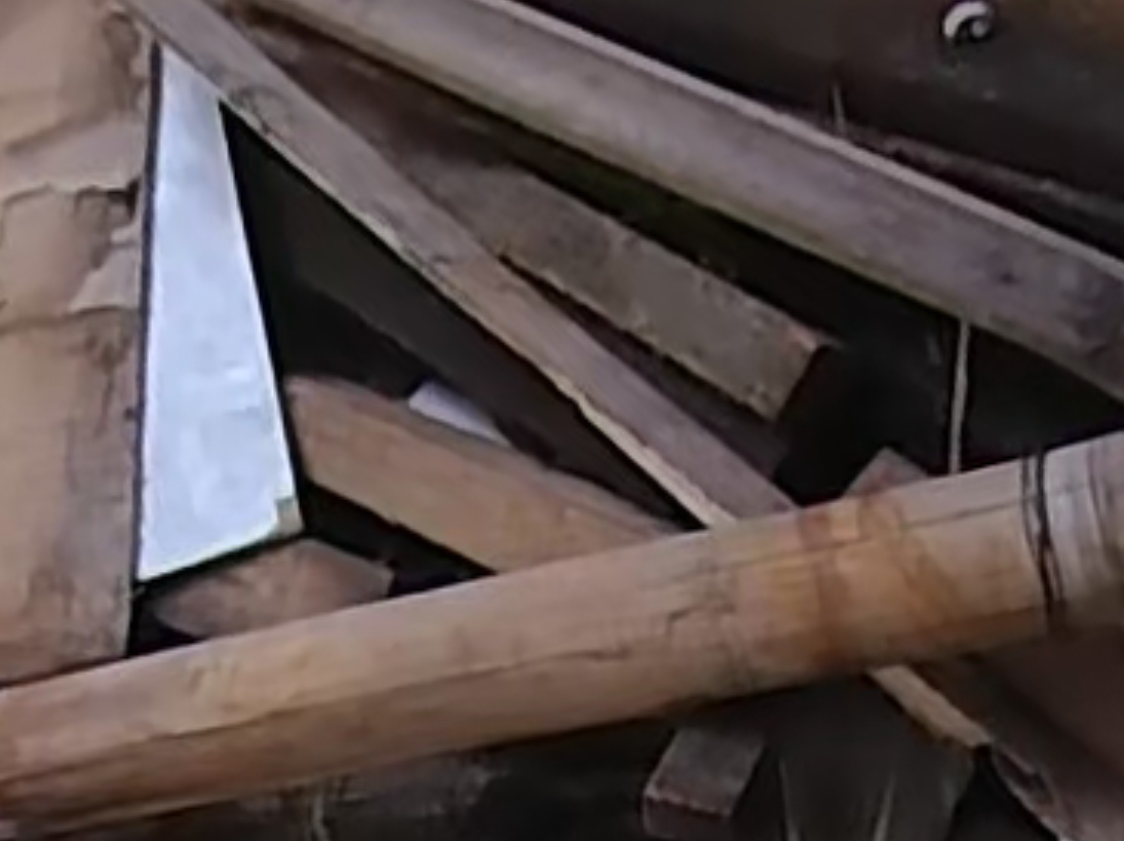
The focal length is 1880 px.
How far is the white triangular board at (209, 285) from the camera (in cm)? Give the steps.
Endpoints: (168, 51), (168, 577)
True size: about 24.9 cm
Size in pixels = 577 - 51 = 526 px
Depth = focal length * true size / size in pixels = 1880 * 24.9 / 526 = 89.0 cm
